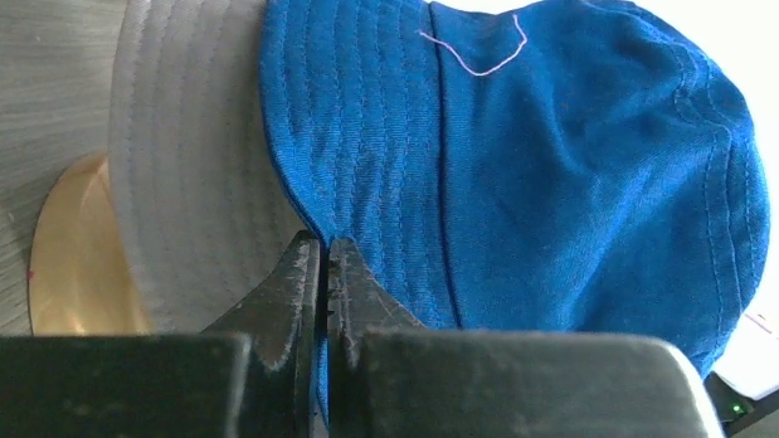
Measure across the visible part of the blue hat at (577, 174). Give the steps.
Actual size ~ 14.4 cm
Endpoints: (262, 104), (768, 217)
Size in the image = sqrt((768 - 262)**2 + (217 - 104)**2) = 518 px
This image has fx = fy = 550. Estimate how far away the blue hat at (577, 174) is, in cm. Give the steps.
Depth = focal length * actual size / size in the image = 550 * 14.4 / 518 = 15.3 cm
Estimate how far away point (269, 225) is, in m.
0.159
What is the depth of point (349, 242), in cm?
13.3
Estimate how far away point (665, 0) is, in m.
0.738
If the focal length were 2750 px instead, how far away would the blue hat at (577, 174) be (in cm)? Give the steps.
Depth = focal length * actual size / size in the image = 2750 * 14.4 / 518 = 76.4 cm
